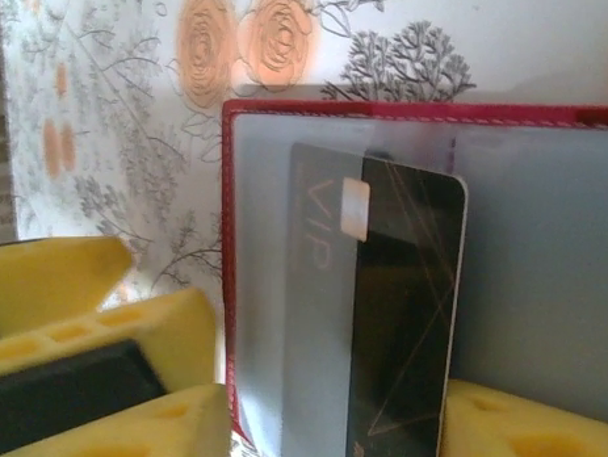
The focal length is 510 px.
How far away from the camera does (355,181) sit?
0.336 feet

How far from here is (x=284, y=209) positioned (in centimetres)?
12.9

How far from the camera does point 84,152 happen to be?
28.0cm

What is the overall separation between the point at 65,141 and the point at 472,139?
284 millimetres

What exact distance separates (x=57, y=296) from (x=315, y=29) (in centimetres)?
14.8

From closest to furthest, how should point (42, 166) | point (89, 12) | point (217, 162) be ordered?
point (217, 162)
point (89, 12)
point (42, 166)

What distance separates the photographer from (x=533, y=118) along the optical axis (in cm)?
8.0

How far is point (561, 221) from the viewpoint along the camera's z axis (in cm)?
7.4

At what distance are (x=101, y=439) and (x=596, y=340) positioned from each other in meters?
0.072

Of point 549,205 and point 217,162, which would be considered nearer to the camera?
point 549,205

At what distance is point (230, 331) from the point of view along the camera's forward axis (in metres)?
0.168

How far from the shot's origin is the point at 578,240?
0.073 meters

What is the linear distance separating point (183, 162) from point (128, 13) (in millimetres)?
76

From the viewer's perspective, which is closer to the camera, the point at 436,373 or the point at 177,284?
the point at 436,373

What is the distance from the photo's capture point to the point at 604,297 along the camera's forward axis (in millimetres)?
71

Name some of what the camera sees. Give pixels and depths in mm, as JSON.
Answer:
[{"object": "black credit card", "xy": [406, 328], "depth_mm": 95}, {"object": "red card holder", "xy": [229, 289], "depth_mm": 167}]

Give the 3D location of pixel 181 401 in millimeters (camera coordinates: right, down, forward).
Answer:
(-20, 28, 84)

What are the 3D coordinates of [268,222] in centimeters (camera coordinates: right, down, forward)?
(-0.9, -0.2, 13.7)
